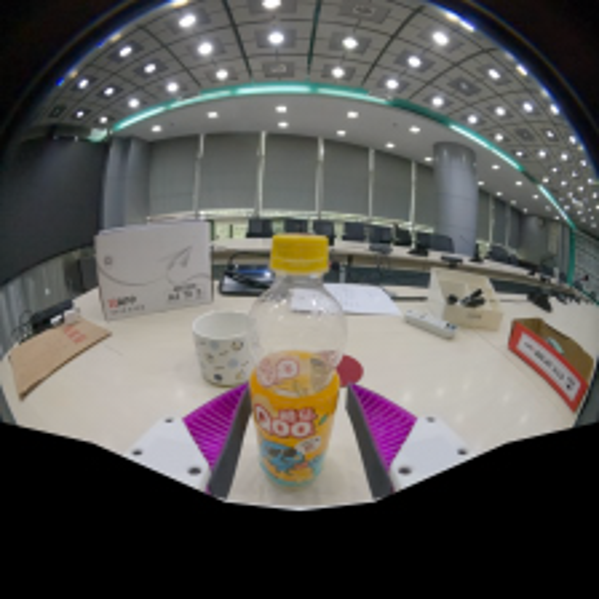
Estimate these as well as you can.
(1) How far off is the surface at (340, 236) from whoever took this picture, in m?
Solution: 5.43
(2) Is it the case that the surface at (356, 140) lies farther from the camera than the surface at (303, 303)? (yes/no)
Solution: yes
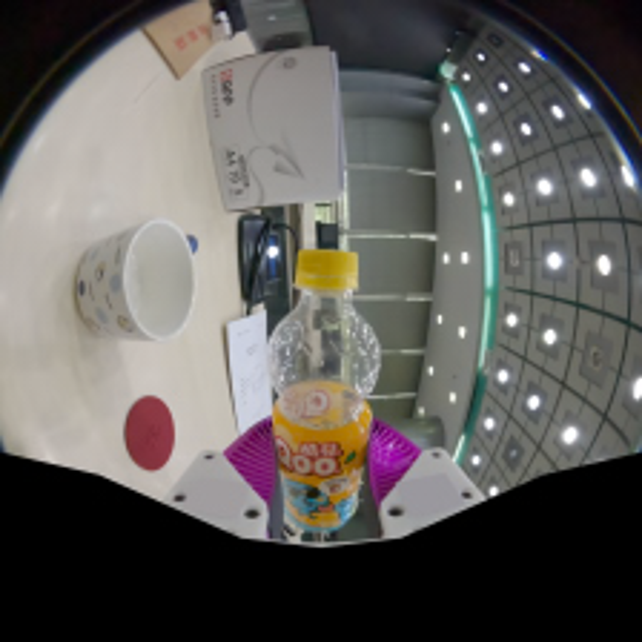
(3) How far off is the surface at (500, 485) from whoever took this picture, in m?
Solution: 1.95
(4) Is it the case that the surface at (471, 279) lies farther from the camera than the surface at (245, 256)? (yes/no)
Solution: yes
